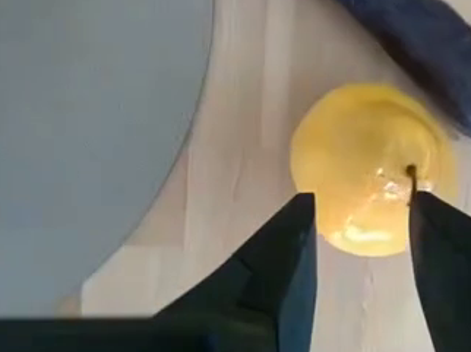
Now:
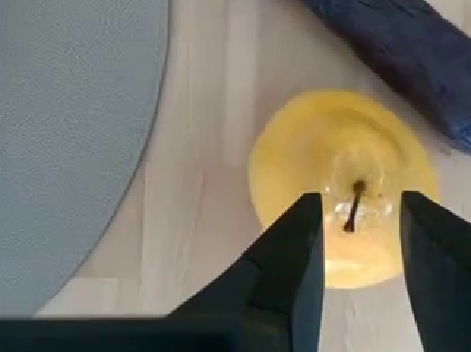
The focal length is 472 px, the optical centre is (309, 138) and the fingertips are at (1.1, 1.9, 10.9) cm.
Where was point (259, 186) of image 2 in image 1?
[301, 168]
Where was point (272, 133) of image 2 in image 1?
[314, 121]
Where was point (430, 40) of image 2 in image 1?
[453, 41]
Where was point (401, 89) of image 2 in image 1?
[424, 83]
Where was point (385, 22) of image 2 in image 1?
[413, 23]
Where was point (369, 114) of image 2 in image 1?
[406, 106]
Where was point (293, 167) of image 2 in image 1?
[341, 152]
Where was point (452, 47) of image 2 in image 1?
out of view
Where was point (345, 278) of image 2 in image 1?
[368, 247]
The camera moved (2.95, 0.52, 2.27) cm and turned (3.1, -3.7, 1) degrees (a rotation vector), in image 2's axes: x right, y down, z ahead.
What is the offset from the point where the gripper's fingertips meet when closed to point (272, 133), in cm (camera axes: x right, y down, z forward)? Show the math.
Same point in image 1: (314, 121)
Lens distortion: small
Corrected for the turn = (314, 121) rotated by (-3.1, 3.7, -1) degrees = (344, 146)
Shift in x = 344 - 272 = 72 px
Pixels from centre = 344 - 309 = 35 px
Depth = (focal length * move right - pixels from centre * move ahead) / shift = (472 * 2.95 - 35 * 2.27) / 72 = (1392.4 - 79.45) / 72 = 1312.95 / 72 = 18.2 cm
Right of the camera = (x - centre x) * depth / focal length = (272 - 309) * 18.2 / 472 = -1.4 cm
Down from the camera = (y - centre y) * depth / focal length = (133 - 138) * 18.2 / 472 = -0.2 cm
From the fingertips = (right, down, depth) - fingertips = (-1.4, -0.2, 18.2) - (1.1, 1.9, 10.9) = (-2.5, -2.1, 7.3) cm
Between the fingers? no
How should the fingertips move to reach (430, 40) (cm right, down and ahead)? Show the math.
Same point in image 1: (453, 41)
Lens distortion: small
Corrected for the turn = (453, 41) rotated by (-3.1, 3.7, -1) degrees = (484, 63)
Shift in x = 484 - 430 = 54 px
Pixels from centre = 484 - 309 = 175 px
Depth = (focal length * move right - pixels from centre * move ahead) / shift = (472 * 2.95 - 175 * 2.27) / 54 = (1392.4 - 397.25) / 54 = 995.15 / 54 = 18.4 cm
Right of the camera = (x - centre x) * depth / focal length = (430 - 309) * 18.4 / 472 = 4.7 cm
Down from the camera = (y - centre y) * depth / focal length = (40 - 138) * 18.4 / 472 = -3.8 cm
From the fingertips = (right, down, depth) - fingertips = (4.7, -3.8, 18.4) - (1.1, 1.9, 10.9) = (3.6, -5.7, 7.5) cm
Between the fingers? no
